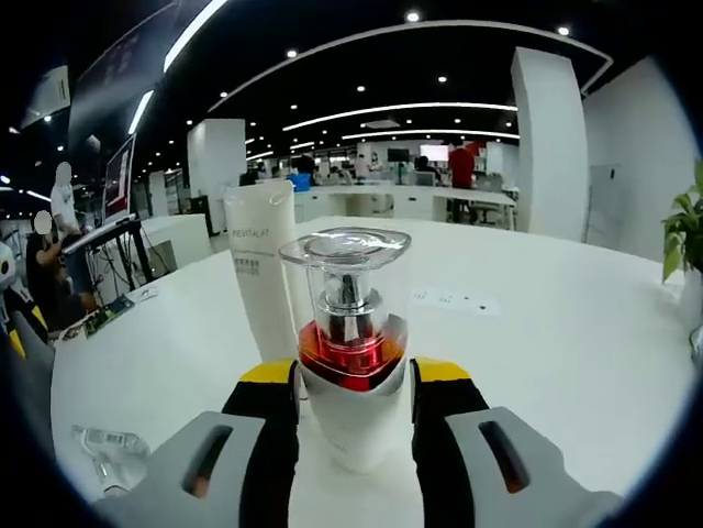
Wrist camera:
Who's farther from the camera here, the white tube seen at (264, 270) or the pump bottle seen at (352, 350)? the white tube
Checking: how far is the white tube seen at (264, 270) from the pump bottle seen at (352, 350)? Use metres. 0.074 m
how far away is pixel (379, 436) from pixel (242, 238)
Use metres. 0.131 m
Which is closest to the camera between pixel (419, 354) and pixel (218, 328)? pixel (419, 354)
Estimate how far from the lens pixel (247, 376) is. Use metres. 0.084 m
